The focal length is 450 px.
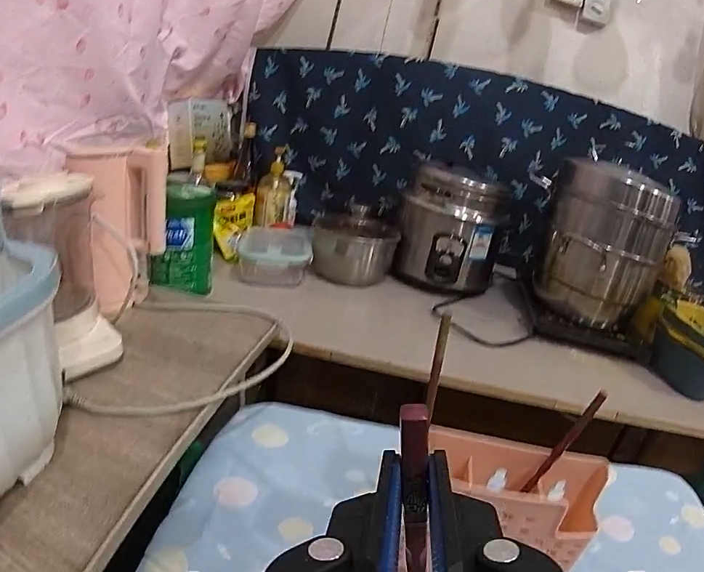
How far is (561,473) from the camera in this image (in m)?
0.339

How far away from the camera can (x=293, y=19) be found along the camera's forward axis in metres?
1.160

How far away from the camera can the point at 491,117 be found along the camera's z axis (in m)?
1.046

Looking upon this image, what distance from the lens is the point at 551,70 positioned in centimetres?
106.6

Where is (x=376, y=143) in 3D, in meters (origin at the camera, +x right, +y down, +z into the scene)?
(0.058, -0.381, 1.153)

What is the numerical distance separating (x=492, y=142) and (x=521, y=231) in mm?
255

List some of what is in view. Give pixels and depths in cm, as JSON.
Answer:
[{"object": "dark red chopstick", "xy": [415, 456], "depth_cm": 10.6}, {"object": "dotted tabletop", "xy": [268, 471], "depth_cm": 46.8}]

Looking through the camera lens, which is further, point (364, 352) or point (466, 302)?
point (466, 302)

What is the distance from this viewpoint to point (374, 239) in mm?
892

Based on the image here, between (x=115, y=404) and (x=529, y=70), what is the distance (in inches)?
48.30

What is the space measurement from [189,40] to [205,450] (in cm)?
85.2

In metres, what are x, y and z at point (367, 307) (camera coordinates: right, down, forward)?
(0.030, 0.040, 0.844)

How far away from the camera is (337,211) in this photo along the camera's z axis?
4.226 feet

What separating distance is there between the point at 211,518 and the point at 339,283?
1.961 ft

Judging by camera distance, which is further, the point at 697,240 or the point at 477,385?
the point at 697,240

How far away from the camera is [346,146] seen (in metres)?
1.179

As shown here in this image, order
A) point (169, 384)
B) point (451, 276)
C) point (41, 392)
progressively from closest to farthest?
point (41, 392) < point (169, 384) < point (451, 276)

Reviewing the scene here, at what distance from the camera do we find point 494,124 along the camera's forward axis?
1051mm
